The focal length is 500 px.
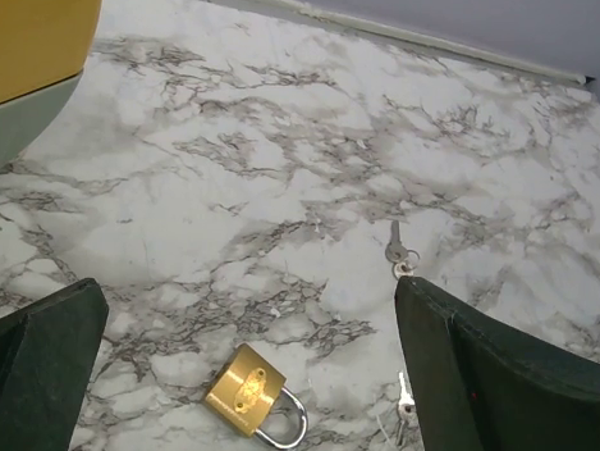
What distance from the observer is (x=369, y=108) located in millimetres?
529

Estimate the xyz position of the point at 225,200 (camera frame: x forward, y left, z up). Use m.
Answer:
(0.395, 0.059, 0.020)

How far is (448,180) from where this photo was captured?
543mm

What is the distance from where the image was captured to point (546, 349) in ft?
0.307

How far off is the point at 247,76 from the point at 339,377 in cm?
27.6

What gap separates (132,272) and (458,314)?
0.883 feet

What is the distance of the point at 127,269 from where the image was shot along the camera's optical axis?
334mm

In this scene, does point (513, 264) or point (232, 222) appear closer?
point (232, 222)

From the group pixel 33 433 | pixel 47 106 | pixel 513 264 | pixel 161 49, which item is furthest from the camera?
pixel 513 264

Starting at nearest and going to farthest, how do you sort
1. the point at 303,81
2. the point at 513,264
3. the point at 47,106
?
the point at 47,106 → the point at 303,81 → the point at 513,264

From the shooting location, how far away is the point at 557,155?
0.678 metres

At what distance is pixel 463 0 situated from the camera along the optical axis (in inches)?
24.66

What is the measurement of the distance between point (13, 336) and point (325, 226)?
349mm

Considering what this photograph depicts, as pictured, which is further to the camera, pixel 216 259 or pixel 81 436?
pixel 216 259

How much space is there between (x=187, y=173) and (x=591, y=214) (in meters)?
0.534

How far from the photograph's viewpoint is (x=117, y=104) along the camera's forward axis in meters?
0.382

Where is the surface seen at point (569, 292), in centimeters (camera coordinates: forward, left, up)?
(56.7, -29.8, -7.4)

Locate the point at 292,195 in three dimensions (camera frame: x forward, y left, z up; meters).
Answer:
(0.430, 0.007, 0.026)

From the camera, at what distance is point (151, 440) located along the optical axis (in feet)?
0.983

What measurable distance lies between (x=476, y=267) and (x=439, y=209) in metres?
0.068

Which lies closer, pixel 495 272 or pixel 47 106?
pixel 47 106

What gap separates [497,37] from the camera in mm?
706

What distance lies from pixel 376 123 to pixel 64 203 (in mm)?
320
